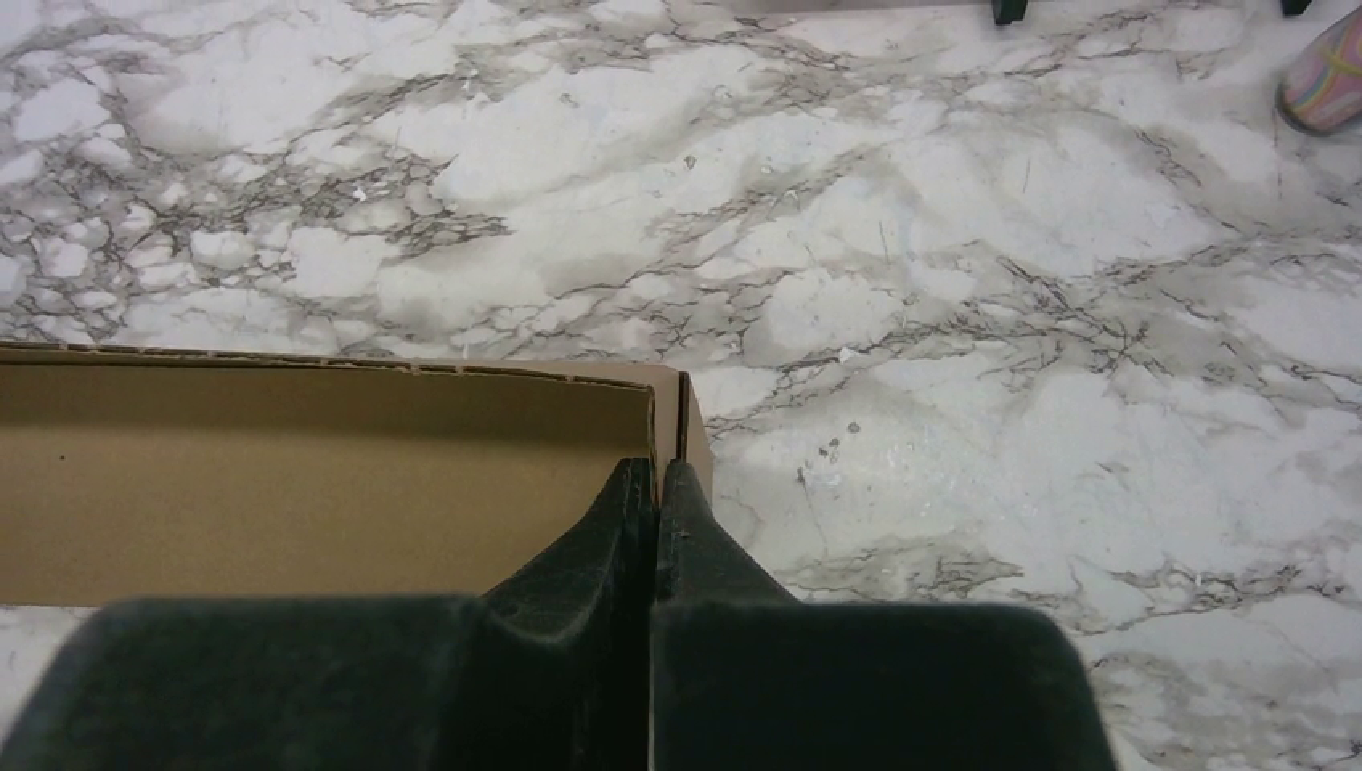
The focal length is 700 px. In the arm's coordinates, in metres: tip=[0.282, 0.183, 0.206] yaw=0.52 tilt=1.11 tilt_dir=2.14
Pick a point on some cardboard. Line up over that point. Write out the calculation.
Cardboard: pixel (214, 474)
Where the gripper would land: (716, 521)
Error right in the image ≈ -0.137 m
Error up in the image ≈ 0.008 m
Image right, in the arm's axes = (cos(yaw), sin(yaw)) = (cos(0.52), sin(0.52)) = (0.868, 0.497)
Image up, in the arm's axes = (-sin(yaw), cos(yaw)) = (-0.497, 0.868)
Move = error right × image right + error up × image up = -0.137 × (0.868, 0.497) + 0.008 × (-0.497, 0.868) = (-0.123, -0.061) m
Goal = tip + move = (0.282, 0.183) + (-0.123, -0.061) = (0.159, 0.122) m
Distance to move = √((-0.123)² + (-0.061)²) = 0.137 m
Lined up before the move (within 0.02 m)? 0.137 ≥ 0.02, so no
